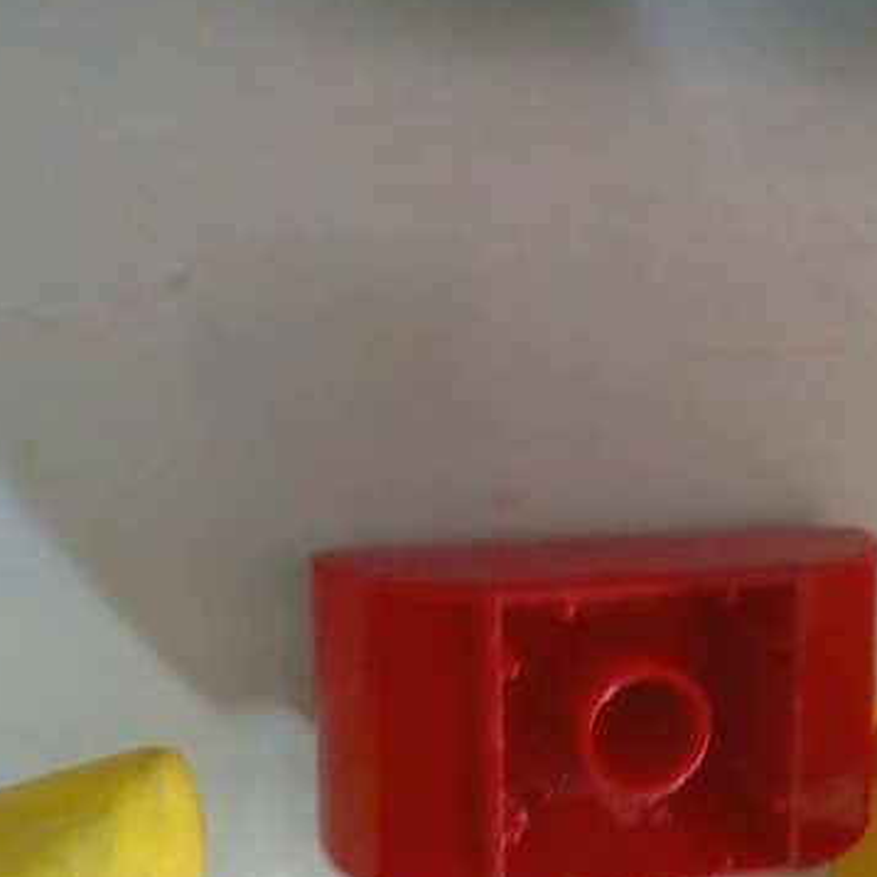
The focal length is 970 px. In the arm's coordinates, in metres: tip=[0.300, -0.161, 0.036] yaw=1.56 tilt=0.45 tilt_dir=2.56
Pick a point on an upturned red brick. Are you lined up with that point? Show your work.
Upturned red brick: pixel (595, 711)
Going straight down, the gripper lands at: (567, 797)
Offset right in the image ≈ 0.002 m
Offset up in the image ≈ 0.009 m
Image right, in the arm's axes = (cos(yaw), sin(yaw)) = (cos(1.56), sin(1.56)) = (0.011, 1.000)
Image up, in the arm's axes = (-sin(yaw), cos(yaw)) = (-1.000, 0.011)
Move = offset right × image right + offset up × image up = 0.002 × (0.011, 1.000) + 0.009 × (-1.000, 0.011) = (-0.009, 0.002) m
Target = tip + move = (0.300, -0.161) + (-0.009, 0.002) = (0.291, -0.159) m
Length of the move = √((-0.009)² + 0.002²) = 0.009 m
Lined up (within 0.02 m)? 0.009 < 0.02, so yes
